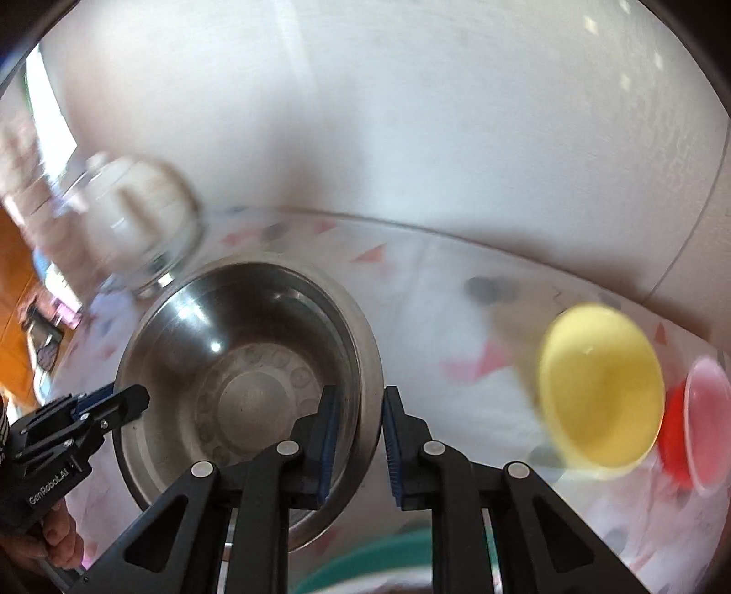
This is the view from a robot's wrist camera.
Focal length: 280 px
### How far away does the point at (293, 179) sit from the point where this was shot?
28.0 centimetres

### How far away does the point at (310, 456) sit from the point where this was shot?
7.6 centimetres

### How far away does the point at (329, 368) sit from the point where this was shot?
14.4 centimetres

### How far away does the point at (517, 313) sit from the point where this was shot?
20.3 centimetres

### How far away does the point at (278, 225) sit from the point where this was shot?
31.1 centimetres

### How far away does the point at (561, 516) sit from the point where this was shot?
4.2 centimetres

